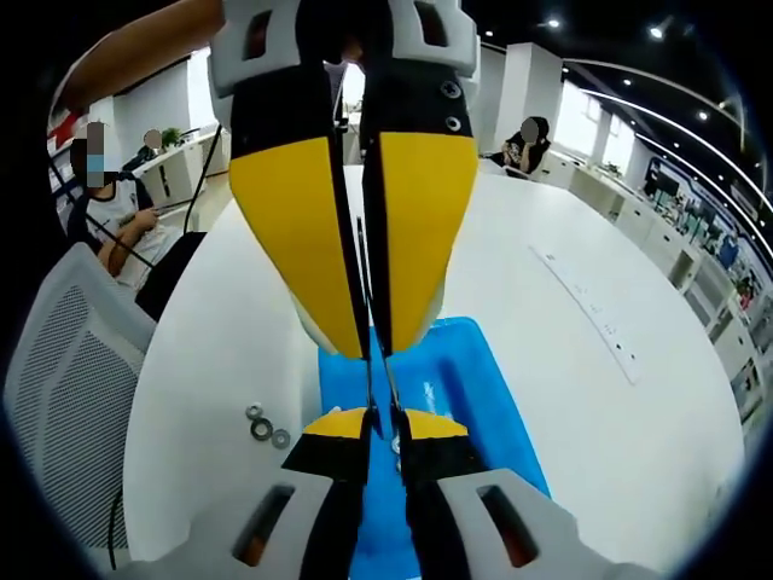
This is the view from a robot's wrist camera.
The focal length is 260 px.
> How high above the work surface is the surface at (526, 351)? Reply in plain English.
Its height is 0.0 inches.
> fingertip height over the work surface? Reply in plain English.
The drop is 2.6 inches.
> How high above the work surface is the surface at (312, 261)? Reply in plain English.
Its height is 6.6 inches.
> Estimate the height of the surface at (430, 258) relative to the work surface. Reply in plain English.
Its height is 6.6 inches.
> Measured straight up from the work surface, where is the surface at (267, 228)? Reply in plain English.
It's 6.9 inches up.
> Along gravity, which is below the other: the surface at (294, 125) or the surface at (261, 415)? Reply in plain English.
It's the surface at (261, 415).
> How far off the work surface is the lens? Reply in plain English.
The camera is at 7.8 inches.
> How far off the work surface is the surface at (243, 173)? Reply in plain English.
Its height is 7.3 inches.
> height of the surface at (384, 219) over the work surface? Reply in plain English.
It's 6.9 inches up.
